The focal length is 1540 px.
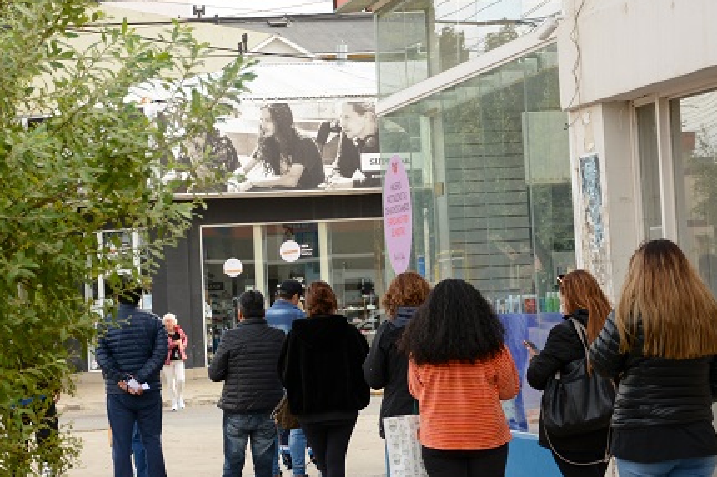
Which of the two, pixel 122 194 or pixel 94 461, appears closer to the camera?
pixel 122 194

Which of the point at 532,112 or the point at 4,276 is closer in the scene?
the point at 4,276

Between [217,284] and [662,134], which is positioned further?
[217,284]

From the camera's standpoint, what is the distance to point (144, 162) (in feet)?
16.9

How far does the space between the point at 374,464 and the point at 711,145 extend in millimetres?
7881

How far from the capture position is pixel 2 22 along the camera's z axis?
5001mm

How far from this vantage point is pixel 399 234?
13.9m

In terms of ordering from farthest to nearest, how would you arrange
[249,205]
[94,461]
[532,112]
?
[249,205], [94,461], [532,112]

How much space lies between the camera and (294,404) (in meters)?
10.6

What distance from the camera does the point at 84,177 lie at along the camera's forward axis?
4775 mm

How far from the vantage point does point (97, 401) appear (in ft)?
94.8

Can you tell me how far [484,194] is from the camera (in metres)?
11.9

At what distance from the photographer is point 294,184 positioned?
110 ft

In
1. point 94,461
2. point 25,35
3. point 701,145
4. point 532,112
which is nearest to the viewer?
point 25,35

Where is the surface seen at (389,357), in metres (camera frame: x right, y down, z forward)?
(0.18, 0.71, 9.31)

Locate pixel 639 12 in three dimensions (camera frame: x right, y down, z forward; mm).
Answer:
(1588, -1280, 8773)

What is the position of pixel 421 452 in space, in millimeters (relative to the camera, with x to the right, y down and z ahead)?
(337, 1162, 8453)

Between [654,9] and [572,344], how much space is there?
80.2 inches

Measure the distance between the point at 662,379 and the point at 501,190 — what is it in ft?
16.5

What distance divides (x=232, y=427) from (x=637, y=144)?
3.67 meters

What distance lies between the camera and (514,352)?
11.5 m

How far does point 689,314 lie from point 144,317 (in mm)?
6843

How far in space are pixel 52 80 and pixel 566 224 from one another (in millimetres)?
5741
